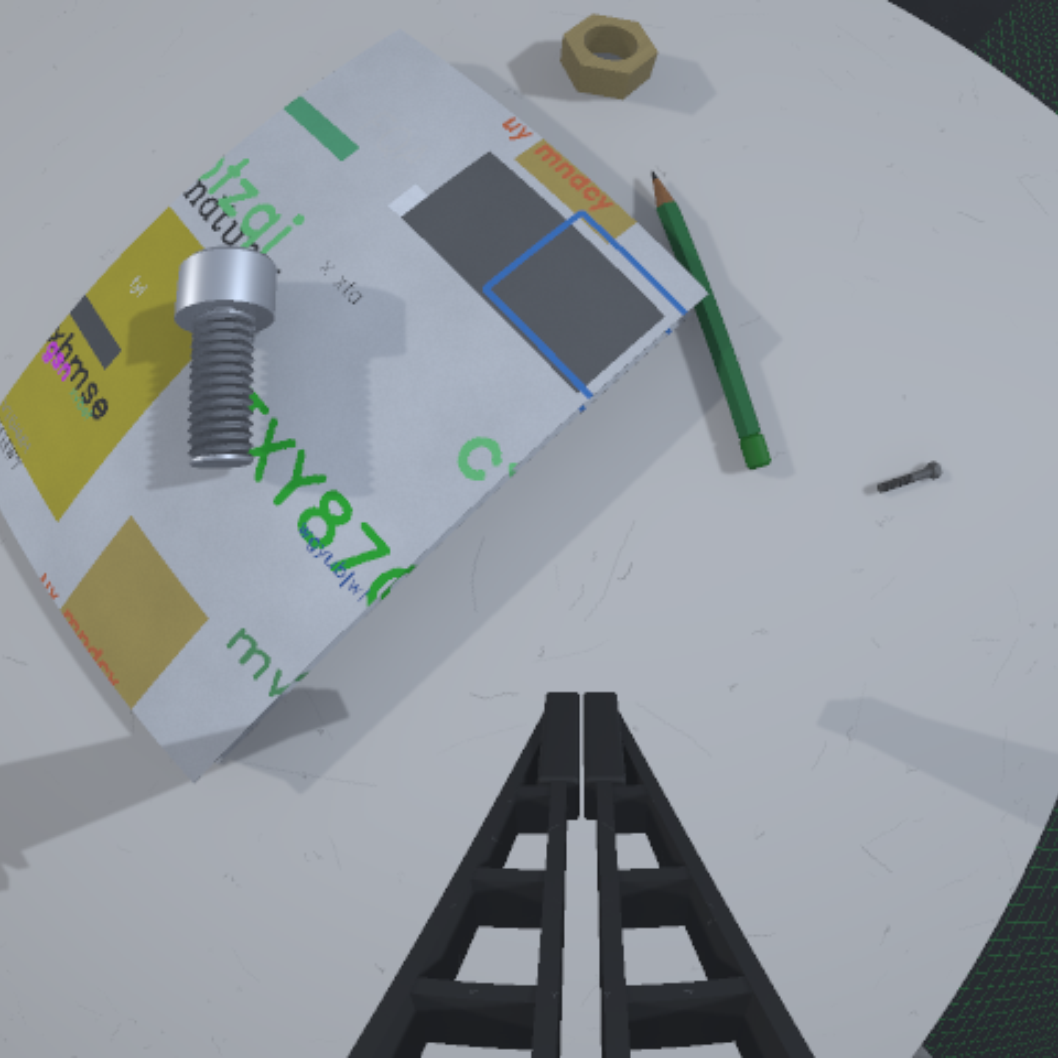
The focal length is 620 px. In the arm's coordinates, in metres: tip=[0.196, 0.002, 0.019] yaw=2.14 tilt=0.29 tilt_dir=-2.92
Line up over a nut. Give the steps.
Nut: pixel (613, 42)
Going straight down, the gripper lands at: (561, 659)
Gap right in the image ≈ 0.017 m
Gap up in the image ≈ 0.191 m
Image right, in the arm's axes = (cos(yaw), sin(yaw)) = (cos(2.14), sin(2.14)) = (-0.539, 0.842)
Image up, in the arm's axes = (-sin(yaw), cos(yaw)) = (-0.842, -0.539)
Move = gap right * image right + gap up * image up = 0.017 * (-0.539, 0.842) + 0.191 * (-0.842, -0.539) = (-0.170, -0.089) m
Target = tip + move = (0.196, 0.002) + (-0.170, -0.089) = (0.026, -0.087) m
Distance to move = sqrt((-0.170)^2 + (-0.089)^2) = 0.192 m
Lined up to begin with (within 0.02 m)? 0.192 >= 0.02, so no
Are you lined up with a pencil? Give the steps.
Pencil: pixel (715, 331)
Going straight down, the gripper lands at: (561, 659)
Gap right in the image ≈ 0.041 m
Gap up in the image ≈ 0.086 m
Image right, in the arm's axes = (cos(yaw), sin(yaw)) = (cos(2.14), sin(2.14)) = (-0.539, 0.842)
Image up, in the arm's axes = (-sin(yaw), cos(yaw)) = (-0.842, -0.539)
Move = gap right * image right + gap up * image up = 0.041 * (-0.539, 0.842) + 0.086 * (-0.842, -0.539) = (-0.095, -0.012) m
Target = tip + move = (0.196, 0.002) + (-0.095, -0.012) = (0.101, -0.010) m
Distance to move = sqrt((-0.095)^2 + (-0.012)^2) = 0.096 m
Lined up (within 0.02 m)? 0.096 >= 0.02, so no
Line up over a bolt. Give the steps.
Bolt: pixel (223, 347)
Going straight down, the gripper lands at: (561, 659)
Gap right in the image ≈ -0.077 m
Gap up in the image ≈ 0.074 m
Image right, in the arm's axes = (cos(yaw), sin(yaw)) = (cos(2.14), sin(2.14)) = (-0.539, 0.842)
Image up, in the arm's axes = (-sin(yaw), cos(yaw)) = (-0.842, -0.539)
Move = gap right * image right + gap up * image up = -0.077 * (-0.539, 0.842) + 0.074 * (-0.842, -0.539) = (-0.021, -0.105) m
Target = tip + move = (0.196, 0.002) + (-0.021, -0.105) = (0.175, -0.103) m
Distance to move = sqrt((-0.021)^2 + (-0.105)^2) = 0.107 m
Lined up to begin with (within 0.02 m)? 0.107 >= 0.02, so no
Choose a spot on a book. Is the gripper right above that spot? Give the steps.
Book: pixel (358, 386)
Going straight down, the gripper lands at: (561, 659)
Gap right in the image ≈ -0.049 m
Gap up in the image ≈ 0.068 m
Image right, in the arm's axes = (cos(yaw), sin(yaw)) = (cos(2.14), sin(2.14)) = (-0.539, 0.842)
Image up, in the arm's axes = (-sin(yaw), cos(yaw)) = (-0.842, -0.539)
Move = gap right * image right + gap up * image up = -0.049 * (-0.539, 0.842) + 0.068 * (-0.842, -0.539) = (-0.031, -0.078) m
Target = tip + move = (0.196, 0.002) + (-0.031, -0.078) = (0.165, -0.076) m
Distance to move = sqrt((-0.031)^2 + (-0.078)^2) = 0.084 m
Lined up (within 0.02 m)? 0.084 >= 0.02, so no
